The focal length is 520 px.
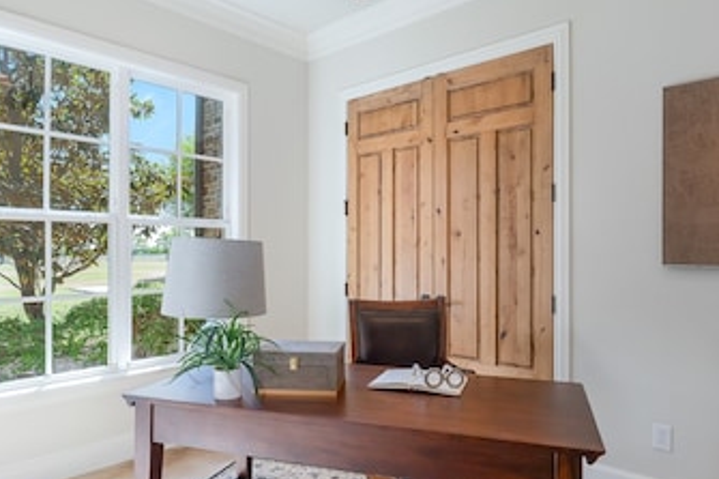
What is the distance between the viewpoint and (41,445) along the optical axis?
277 centimetres

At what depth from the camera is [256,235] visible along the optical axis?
379 cm

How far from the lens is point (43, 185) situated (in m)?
2.88

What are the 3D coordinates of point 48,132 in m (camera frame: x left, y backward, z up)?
(1.67, -2.90, 0.57)

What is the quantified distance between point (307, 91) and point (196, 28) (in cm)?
97

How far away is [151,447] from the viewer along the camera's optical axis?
173 centimetres

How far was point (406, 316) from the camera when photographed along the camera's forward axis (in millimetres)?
2432

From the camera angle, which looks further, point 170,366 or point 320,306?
point 320,306

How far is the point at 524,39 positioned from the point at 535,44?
0.07 metres

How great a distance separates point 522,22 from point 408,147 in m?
1.00

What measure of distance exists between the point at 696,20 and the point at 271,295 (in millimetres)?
3032

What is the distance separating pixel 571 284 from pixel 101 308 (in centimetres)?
264

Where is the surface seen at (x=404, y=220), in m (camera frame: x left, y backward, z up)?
(-0.31, -3.45, 0.12)

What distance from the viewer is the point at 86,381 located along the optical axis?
2953mm

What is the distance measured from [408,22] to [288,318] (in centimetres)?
228

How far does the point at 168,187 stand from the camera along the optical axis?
343cm

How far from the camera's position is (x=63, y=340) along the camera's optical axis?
2.95 m

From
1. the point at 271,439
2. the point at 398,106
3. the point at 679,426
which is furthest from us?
the point at 398,106

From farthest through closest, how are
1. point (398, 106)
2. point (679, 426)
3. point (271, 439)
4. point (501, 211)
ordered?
point (398, 106) > point (501, 211) > point (679, 426) > point (271, 439)

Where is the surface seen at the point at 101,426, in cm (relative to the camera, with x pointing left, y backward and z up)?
(145, -301, -106)

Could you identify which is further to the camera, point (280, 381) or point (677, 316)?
point (677, 316)

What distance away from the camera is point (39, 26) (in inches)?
110

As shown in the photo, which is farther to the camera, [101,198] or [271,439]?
[101,198]
